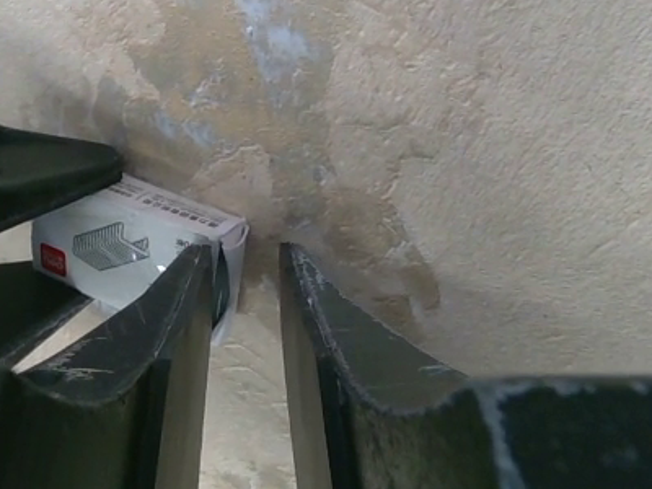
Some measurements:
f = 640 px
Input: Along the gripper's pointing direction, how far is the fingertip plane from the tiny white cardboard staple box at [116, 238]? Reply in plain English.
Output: Roughly 0.7 cm.
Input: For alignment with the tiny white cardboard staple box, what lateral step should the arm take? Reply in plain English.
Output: My estimate is 3.1 cm left.
